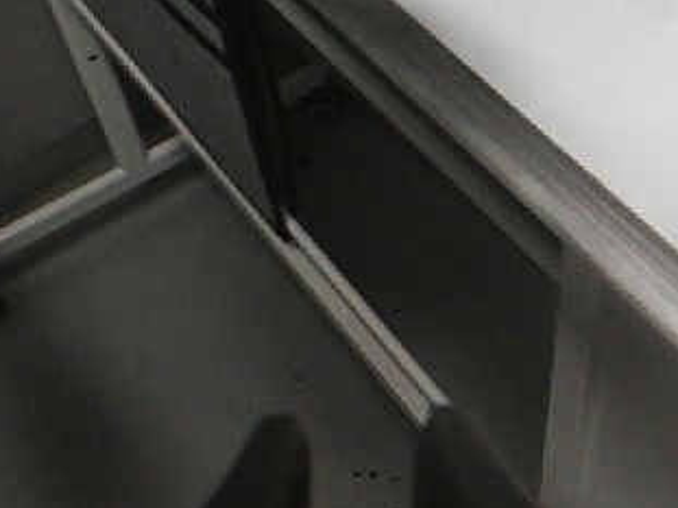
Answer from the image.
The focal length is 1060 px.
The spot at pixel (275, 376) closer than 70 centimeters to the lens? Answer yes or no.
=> No.
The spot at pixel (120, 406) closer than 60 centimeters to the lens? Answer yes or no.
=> No.
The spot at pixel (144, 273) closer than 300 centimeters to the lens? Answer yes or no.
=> Yes.
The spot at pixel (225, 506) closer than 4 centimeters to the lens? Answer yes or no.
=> No.
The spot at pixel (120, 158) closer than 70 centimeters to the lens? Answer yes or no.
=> No.
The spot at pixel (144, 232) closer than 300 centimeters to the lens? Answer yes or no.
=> Yes.
